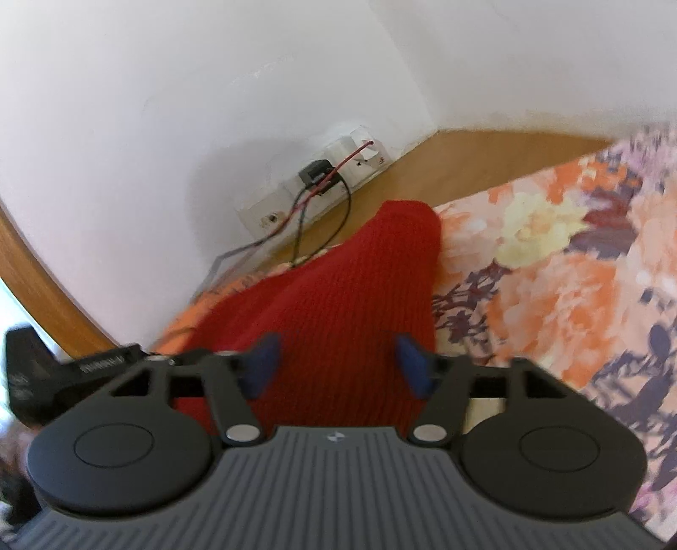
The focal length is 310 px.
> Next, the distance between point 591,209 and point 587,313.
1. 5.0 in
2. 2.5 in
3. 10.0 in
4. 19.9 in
1
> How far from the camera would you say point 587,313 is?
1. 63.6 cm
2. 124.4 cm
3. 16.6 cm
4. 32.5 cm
3
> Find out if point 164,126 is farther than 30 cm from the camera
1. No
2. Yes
2
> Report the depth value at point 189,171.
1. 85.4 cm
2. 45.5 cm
2
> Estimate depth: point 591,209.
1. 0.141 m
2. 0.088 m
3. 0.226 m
3
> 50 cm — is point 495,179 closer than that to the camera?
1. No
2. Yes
2
